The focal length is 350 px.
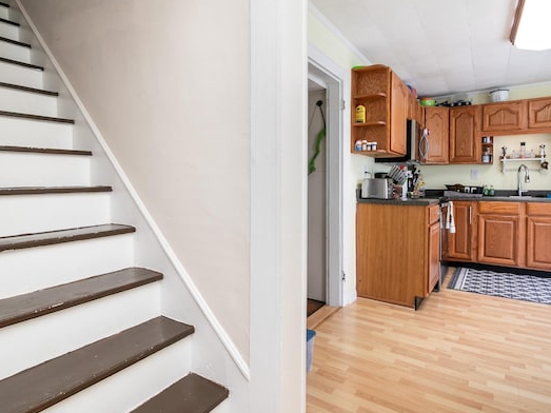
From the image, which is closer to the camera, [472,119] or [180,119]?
[180,119]

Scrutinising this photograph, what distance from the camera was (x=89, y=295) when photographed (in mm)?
1216

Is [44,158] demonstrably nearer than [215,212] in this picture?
No

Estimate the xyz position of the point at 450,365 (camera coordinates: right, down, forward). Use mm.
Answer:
(1065, 967, 2098)

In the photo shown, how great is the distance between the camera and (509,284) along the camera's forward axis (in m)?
3.74

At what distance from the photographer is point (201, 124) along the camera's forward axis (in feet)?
4.38

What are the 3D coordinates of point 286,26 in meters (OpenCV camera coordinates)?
(0.03, -0.58, 1.14)

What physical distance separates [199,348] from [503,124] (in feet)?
15.2

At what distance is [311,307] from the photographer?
316cm

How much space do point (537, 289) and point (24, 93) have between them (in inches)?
183

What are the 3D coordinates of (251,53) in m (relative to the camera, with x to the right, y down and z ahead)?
(-0.08, -0.51, 1.18)

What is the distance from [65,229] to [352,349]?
1846 mm

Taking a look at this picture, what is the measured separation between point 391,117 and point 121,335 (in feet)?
9.18

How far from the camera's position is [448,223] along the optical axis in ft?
12.4

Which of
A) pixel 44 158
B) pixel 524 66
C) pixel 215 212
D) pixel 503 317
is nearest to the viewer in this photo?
pixel 215 212

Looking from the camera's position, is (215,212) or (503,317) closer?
(215,212)

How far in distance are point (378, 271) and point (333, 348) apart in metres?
1.13

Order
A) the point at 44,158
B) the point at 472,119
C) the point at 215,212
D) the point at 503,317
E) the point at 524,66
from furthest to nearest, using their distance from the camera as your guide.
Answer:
the point at 472,119 > the point at 524,66 > the point at 503,317 > the point at 44,158 > the point at 215,212

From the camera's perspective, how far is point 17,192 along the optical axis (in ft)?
4.41

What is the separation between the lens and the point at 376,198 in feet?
10.7

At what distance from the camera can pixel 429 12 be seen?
2.58 m

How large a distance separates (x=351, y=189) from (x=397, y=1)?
4.93ft

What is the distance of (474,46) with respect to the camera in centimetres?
323
